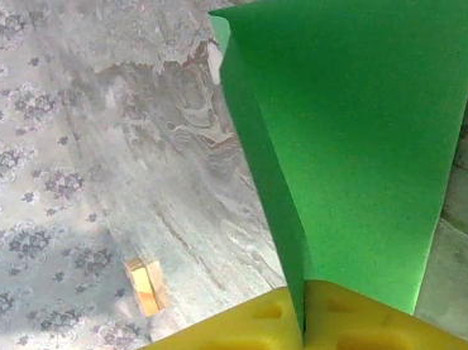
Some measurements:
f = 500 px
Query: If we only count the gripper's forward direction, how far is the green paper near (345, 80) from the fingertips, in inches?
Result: about 0.9 in
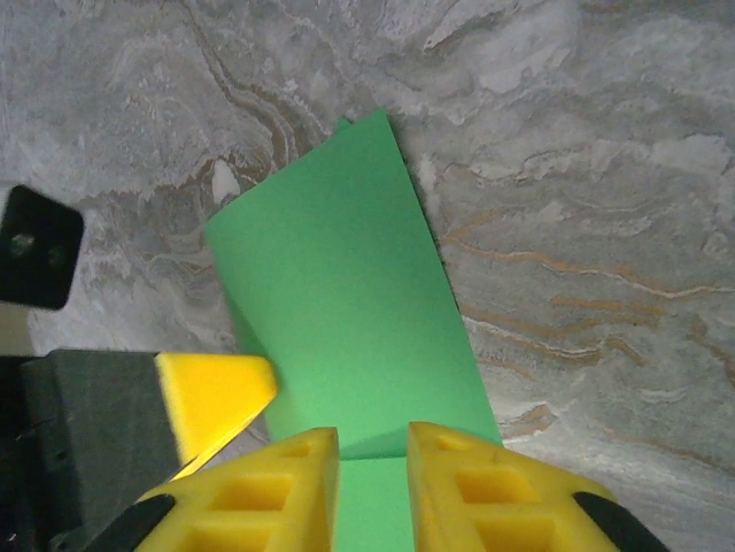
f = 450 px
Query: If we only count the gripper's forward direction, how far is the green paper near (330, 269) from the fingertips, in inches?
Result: about 2.7 in
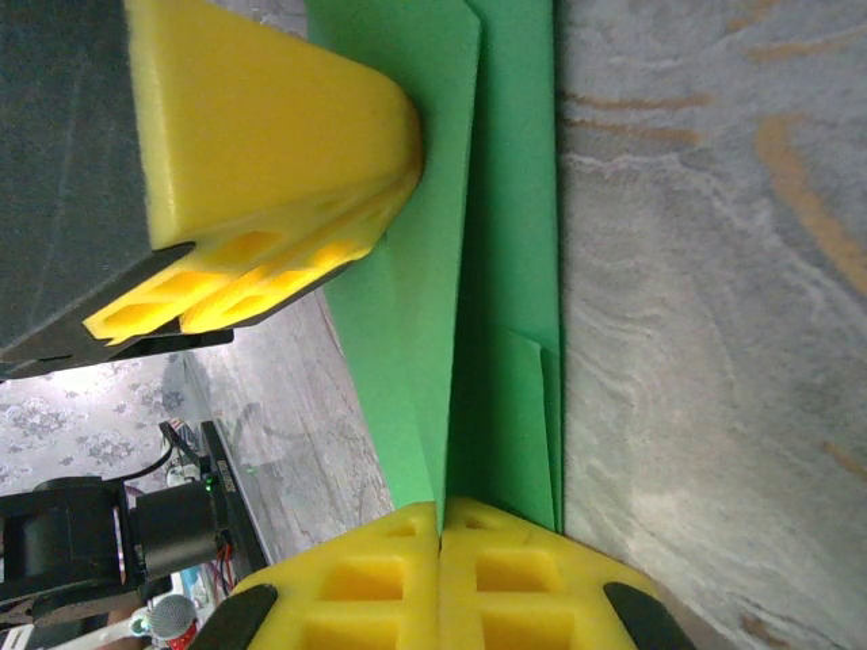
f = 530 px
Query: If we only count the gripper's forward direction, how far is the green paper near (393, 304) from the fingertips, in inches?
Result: about 1.3 in
